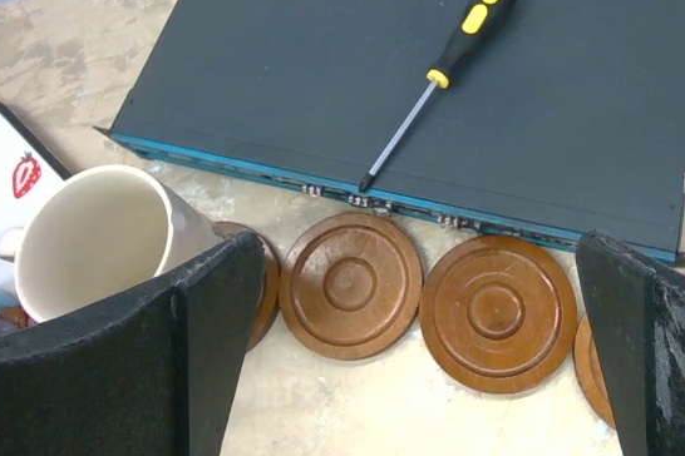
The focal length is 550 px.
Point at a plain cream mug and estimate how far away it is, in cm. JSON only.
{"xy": [114, 232], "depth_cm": 33.3}
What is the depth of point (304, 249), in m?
0.418
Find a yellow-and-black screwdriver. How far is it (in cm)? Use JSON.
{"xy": [487, 13], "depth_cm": 40.0}
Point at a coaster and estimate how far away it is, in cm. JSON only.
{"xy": [498, 308], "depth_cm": 38.2}
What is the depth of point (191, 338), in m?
0.103
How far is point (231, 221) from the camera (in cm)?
44.5
